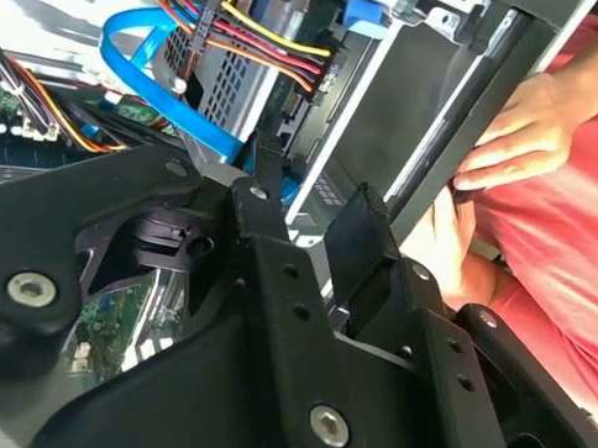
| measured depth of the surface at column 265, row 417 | 6.5 centimeters |
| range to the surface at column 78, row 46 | 29.3 centimeters |
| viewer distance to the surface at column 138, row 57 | 24.2 centimeters |
